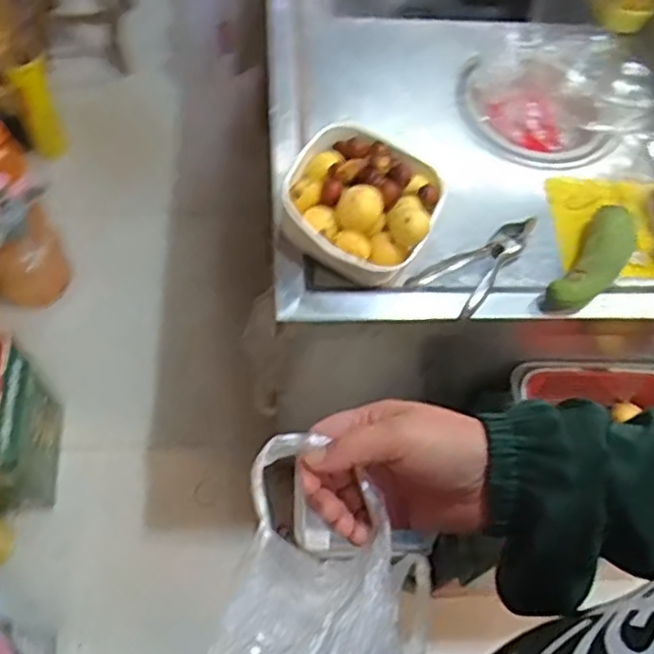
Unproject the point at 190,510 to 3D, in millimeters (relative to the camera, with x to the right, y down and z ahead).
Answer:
(-260, 346, 1335)

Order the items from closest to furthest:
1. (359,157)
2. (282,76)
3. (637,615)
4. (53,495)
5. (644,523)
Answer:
(637,615), (644,523), (359,157), (282,76), (53,495)

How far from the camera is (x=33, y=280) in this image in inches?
57.12

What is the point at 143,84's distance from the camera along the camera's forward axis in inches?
72.35

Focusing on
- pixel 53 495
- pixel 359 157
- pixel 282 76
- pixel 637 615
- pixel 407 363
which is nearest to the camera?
pixel 637 615

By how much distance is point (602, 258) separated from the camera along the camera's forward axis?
768 mm

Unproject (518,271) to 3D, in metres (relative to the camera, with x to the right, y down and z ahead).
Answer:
(0.215, -0.064, 0.790)

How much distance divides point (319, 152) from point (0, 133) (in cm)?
89.0

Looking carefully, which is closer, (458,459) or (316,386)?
(458,459)

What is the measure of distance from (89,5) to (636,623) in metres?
1.825

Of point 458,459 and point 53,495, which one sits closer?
point 458,459

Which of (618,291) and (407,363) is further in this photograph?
(407,363)

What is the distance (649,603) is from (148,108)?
6.040 ft

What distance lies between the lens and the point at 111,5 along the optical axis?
1.753 meters

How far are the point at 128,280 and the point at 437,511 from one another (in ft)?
4.243

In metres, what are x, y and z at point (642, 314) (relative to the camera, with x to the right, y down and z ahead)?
(0.349, -0.015, 0.785)

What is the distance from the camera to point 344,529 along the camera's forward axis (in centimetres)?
42.3

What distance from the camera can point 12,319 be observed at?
1.415 metres

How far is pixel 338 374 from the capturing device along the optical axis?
1134 mm

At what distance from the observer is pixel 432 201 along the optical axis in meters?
0.780

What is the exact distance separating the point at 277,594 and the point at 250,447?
3.345 ft

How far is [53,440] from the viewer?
138.1 cm

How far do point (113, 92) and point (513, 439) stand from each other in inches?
67.05
